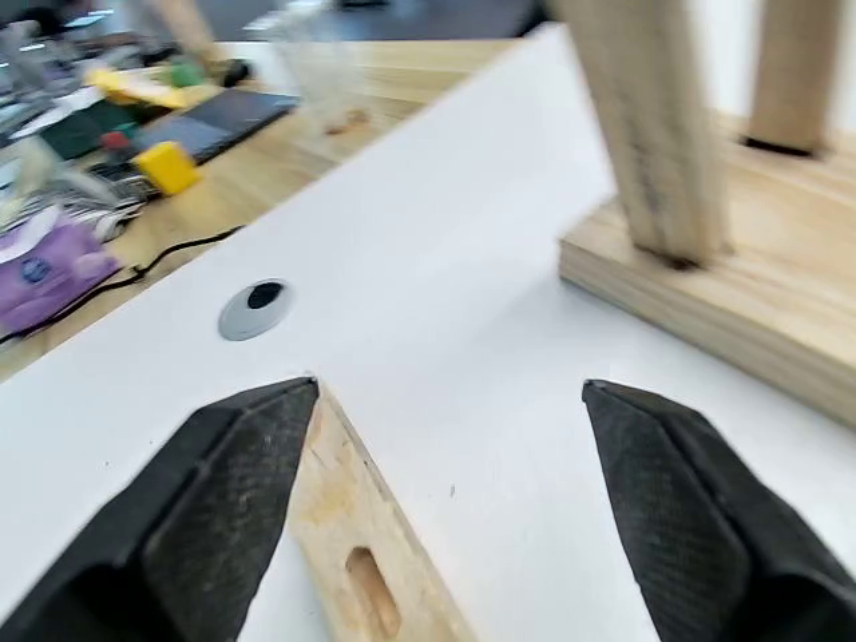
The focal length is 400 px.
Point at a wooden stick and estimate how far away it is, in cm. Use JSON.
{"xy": [634, 43], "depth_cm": 12.6}
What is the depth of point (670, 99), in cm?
13.1
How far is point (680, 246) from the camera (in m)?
0.171
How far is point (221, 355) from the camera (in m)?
0.259
